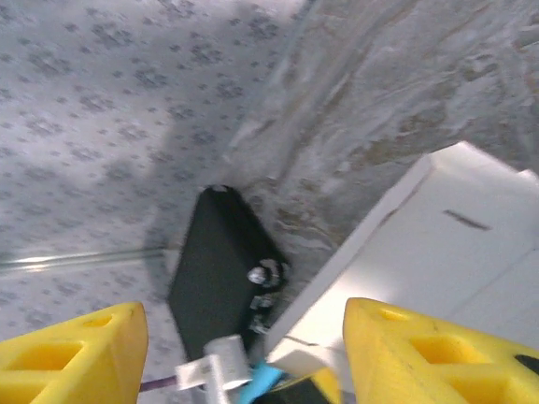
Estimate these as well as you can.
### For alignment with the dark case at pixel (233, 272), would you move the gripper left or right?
left

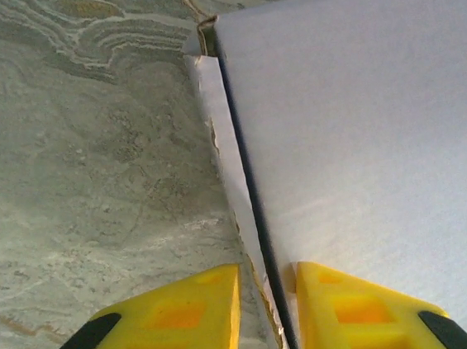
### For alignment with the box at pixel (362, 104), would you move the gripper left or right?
right

